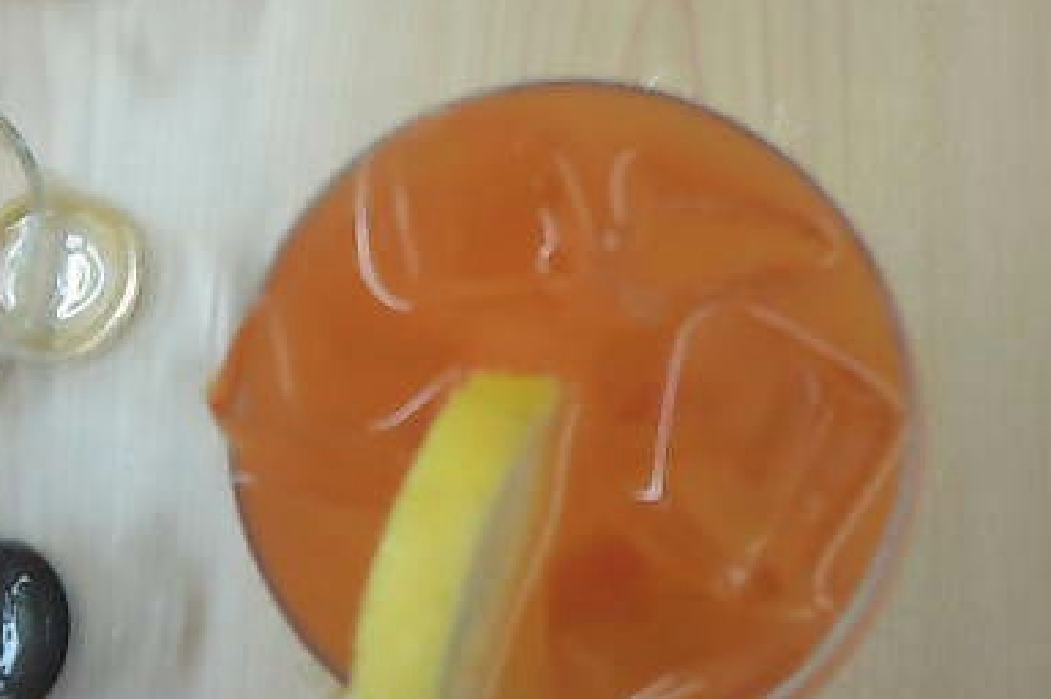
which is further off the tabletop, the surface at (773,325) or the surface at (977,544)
The surface at (773,325).

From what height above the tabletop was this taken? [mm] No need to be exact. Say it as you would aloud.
Three hundred fourteen millimetres.

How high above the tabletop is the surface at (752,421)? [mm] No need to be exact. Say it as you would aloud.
Two hundred three millimetres.

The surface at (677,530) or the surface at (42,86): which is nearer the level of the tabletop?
The surface at (42,86).

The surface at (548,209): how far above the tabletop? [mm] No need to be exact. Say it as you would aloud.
Two hundred four millimetres.

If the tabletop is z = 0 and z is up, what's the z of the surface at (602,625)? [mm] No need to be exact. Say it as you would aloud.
Two hundred three millimetres.

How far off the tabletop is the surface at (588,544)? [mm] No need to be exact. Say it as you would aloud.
Two hundred four millimetres.

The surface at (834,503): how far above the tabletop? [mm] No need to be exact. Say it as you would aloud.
Two hundred two millimetres.

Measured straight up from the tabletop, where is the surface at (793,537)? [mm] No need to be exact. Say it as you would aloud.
Two hundred three millimetres.

